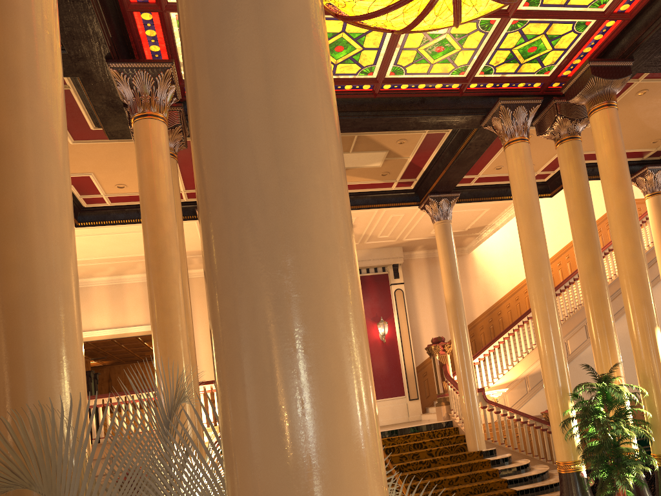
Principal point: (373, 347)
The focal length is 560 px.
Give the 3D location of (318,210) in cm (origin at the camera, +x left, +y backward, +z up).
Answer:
(12, -118, 29)

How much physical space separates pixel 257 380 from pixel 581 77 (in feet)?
25.1

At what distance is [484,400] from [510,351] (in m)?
4.44

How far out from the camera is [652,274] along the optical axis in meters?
13.3

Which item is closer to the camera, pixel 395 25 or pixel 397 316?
pixel 395 25

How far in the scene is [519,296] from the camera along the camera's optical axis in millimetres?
16735

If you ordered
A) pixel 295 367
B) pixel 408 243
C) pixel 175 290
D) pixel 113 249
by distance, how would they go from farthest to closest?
pixel 408 243
pixel 113 249
pixel 175 290
pixel 295 367

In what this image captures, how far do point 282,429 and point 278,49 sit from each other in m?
0.80

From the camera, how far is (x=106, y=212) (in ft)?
32.7

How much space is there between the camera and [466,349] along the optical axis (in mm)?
10617

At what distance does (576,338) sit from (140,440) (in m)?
12.2

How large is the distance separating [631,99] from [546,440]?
6088 millimetres

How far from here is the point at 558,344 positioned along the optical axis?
7.49m

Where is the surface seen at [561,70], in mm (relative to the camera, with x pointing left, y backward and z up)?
(-2487, -7639, 3773)

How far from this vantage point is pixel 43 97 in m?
1.95

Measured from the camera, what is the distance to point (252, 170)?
3.78 ft

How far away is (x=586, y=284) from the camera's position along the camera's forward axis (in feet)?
25.7

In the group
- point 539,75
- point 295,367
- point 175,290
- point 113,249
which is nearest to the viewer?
point 295,367

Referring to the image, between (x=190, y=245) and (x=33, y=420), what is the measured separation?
12.1m

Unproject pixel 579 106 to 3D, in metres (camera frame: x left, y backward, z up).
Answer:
(-2.85, -7.95, 3.42)

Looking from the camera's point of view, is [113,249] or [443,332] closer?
[113,249]

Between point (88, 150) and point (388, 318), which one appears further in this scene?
point (388, 318)

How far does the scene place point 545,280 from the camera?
7587 millimetres
